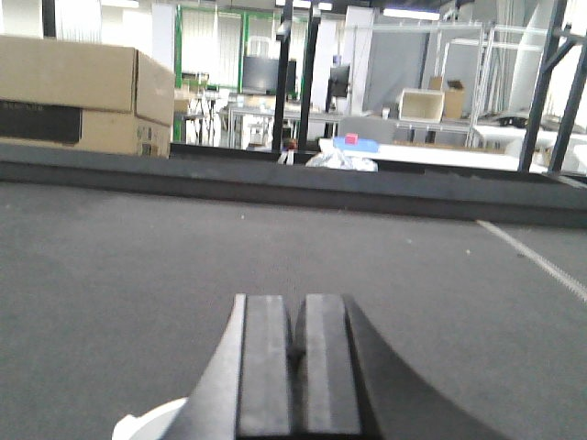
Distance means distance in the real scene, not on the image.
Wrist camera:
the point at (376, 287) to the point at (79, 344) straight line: 14.6 in
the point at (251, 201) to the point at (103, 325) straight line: 22.3 in
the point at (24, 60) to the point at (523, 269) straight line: 39.8 in
